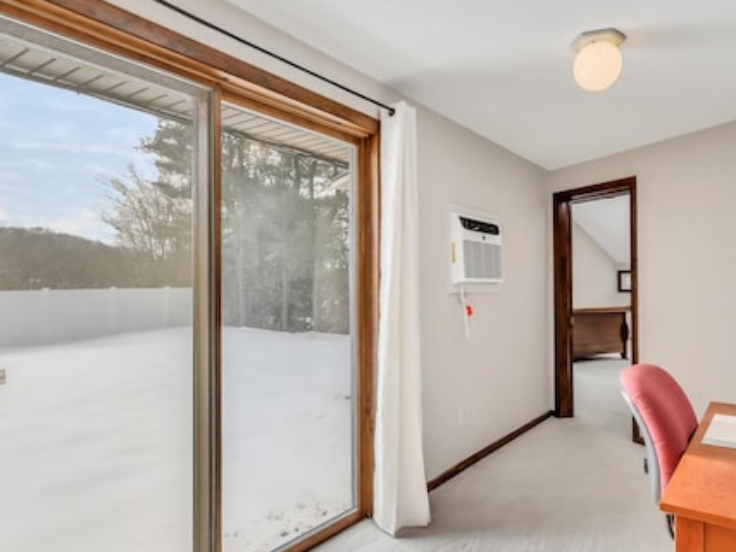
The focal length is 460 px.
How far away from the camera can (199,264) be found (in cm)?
184

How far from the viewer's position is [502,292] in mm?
3534

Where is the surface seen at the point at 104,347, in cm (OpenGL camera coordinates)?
(-88, -25, -164)

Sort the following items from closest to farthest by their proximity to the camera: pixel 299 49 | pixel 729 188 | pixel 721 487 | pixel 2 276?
1. pixel 721 487
2. pixel 2 276
3. pixel 299 49
4. pixel 729 188

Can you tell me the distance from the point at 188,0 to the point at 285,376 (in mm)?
1533

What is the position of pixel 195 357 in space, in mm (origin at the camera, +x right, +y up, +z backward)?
(-656, -323, -1830)

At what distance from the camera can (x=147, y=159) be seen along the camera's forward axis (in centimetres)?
178

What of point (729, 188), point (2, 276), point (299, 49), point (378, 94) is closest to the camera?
point (2, 276)

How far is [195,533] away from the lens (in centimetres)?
179

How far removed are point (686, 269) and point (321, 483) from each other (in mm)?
2955

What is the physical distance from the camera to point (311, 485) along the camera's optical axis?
228 cm

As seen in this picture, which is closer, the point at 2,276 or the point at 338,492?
the point at 2,276

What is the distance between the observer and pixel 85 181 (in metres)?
1.62

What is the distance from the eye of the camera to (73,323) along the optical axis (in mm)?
1570

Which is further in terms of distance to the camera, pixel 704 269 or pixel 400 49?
pixel 704 269

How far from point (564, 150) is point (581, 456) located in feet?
7.84

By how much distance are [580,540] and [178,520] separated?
181 cm

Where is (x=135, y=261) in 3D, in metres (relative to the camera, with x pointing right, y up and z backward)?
(-0.81, 0.04, -1.72)

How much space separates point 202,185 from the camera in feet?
6.10

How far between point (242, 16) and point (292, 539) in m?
2.27

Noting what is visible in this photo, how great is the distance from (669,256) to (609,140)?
986mm

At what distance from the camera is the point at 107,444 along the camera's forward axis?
1.63 m

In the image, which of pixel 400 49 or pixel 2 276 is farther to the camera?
pixel 400 49
